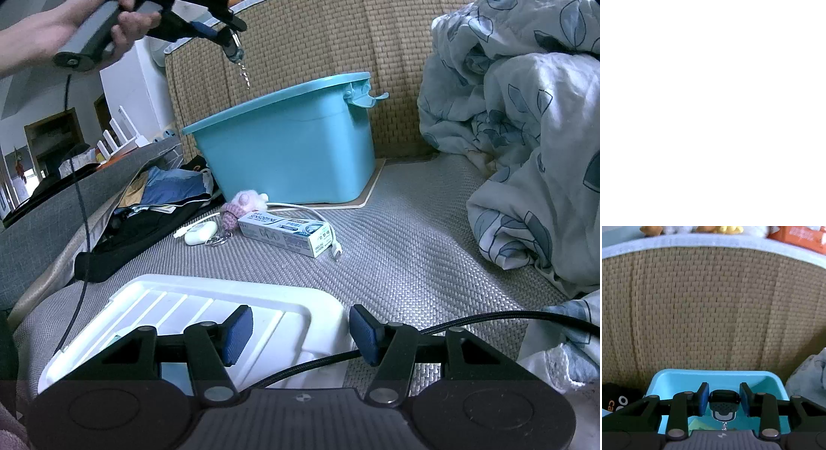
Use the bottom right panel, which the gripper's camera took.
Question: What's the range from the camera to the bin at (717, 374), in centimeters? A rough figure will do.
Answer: 32 cm

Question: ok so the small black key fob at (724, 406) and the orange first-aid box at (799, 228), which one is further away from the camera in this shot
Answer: The orange first-aid box

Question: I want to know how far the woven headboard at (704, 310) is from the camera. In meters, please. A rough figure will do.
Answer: 0.37 m

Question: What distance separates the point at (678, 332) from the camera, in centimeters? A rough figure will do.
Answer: 38 cm

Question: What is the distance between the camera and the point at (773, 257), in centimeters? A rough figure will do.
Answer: 33 cm

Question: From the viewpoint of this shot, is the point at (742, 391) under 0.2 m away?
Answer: Yes

